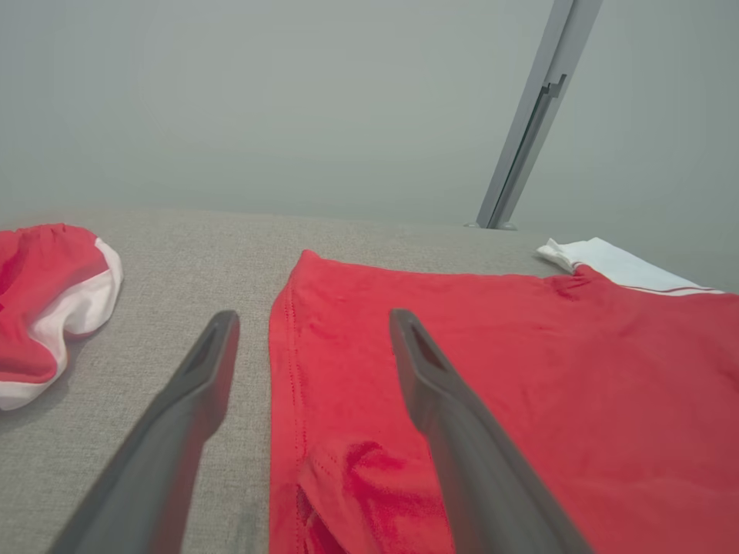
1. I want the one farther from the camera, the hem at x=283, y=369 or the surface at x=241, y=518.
The hem at x=283, y=369
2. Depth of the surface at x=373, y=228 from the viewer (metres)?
0.407 metres
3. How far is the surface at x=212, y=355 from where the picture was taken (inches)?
3.4 inches
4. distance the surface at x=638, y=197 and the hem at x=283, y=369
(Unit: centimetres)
82.1 centimetres
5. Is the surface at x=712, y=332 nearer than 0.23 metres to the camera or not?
No
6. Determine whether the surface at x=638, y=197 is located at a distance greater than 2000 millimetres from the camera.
No
